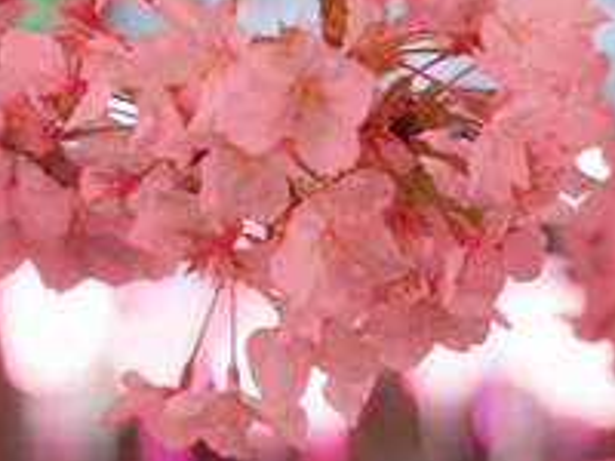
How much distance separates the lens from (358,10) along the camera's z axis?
57cm

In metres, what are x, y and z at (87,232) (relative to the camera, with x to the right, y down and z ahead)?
(-0.08, 0.00, 0.78)

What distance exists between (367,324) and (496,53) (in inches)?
3.4

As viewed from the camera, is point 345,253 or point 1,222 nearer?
point 345,253

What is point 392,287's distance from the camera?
1.96 feet

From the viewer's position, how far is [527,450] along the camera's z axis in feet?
19.0

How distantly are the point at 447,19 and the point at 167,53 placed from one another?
22cm

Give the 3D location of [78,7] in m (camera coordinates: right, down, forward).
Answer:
(-0.07, -0.06, 0.62)

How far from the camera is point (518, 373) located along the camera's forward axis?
5.28 m

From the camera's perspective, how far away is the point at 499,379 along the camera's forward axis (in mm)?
5299

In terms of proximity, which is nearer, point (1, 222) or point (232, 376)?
point (232, 376)

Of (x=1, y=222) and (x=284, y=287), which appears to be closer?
(x=284, y=287)

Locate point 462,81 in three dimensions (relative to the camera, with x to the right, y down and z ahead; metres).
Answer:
(0.04, -0.04, 0.61)

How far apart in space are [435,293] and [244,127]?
0.09 meters

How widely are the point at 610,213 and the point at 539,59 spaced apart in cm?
51

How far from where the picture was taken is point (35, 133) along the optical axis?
661 mm

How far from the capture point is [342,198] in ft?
1.85

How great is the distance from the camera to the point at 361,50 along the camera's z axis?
1.93ft

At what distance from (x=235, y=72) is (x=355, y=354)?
101 millimetres

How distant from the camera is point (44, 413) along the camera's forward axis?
15.1ft
